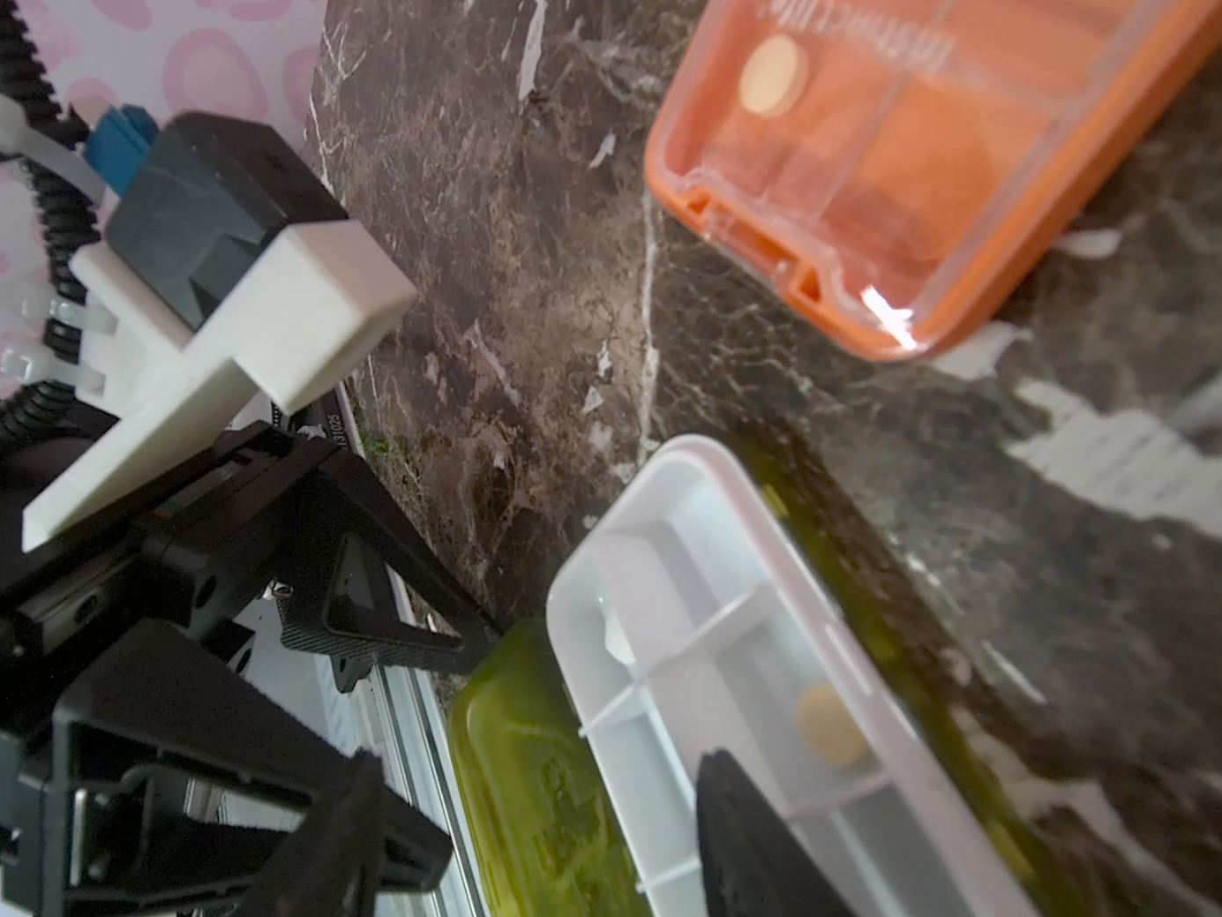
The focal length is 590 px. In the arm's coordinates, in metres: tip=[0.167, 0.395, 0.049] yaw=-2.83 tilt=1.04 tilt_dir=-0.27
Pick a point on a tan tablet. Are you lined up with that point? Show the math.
Tan tablet: pixel (832, 727)
Where the gripper would land if lowered vertically: (652, 744)
Offset right in the picture ≈ 0.023 m
Offset up in the picture ≈ 0.005 m
Picture right, in the arm's axes = (cos(yaw), sin(yaw)) = (cos(-2.83), sin(-2.83)) = (-0.952, -0.307)
Picture up, in the arm's axes = (-sin(yaw), cos(yaw)) = (0.307, -0.952)
Move = offset right · picture right + offset up · picture up = 0.023 · (-0.952, -0.307) + 0.005 · (0.307, -0.952) = (-0.020, -0.012) m
Goal = tip + move = (0.167, 0.395) + (-0.020, -0.012) = (0.147, 0.383) m
Distance to move = √((-0.020)² + (-0.012)²) = 0.023 m
Lined up (within 0.02 m)? 0.023 ≥ 0.02, so no
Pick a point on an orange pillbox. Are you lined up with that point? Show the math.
Orange pillbox: pixel (978, 116)
Where the gripper would land if lowered vertically: (652, 744)
Offset right in the picture ≈ 0.050 m
Offset up in the picture ≈ 0.091 m
Picture right, in the arm's axes = (cos(yaw), sin(yaw)) = (cos(-2.83), sin(-2.83)) = (-0.952, -0.307)
Picture up, in the arm's axes = (-sin(yaw), cos(yaw)) = (0.307, -0.952)
Move = offset right · picture right + offset up · picture up = 0.050 · (-0.952, -0.307) + 0.091 · (0.307, -0.952) = (-0.020, -0.102) m
Goal = tip + move = (0.167, 0.395) + (-0.020, -0.102) = (0.147, 0.293) m
Distance to move = √((-0.020)² + (-0.102)²) = 0.104 m
Lined up (within 0.02 m)? 0.104 ≥ 0.02, so no
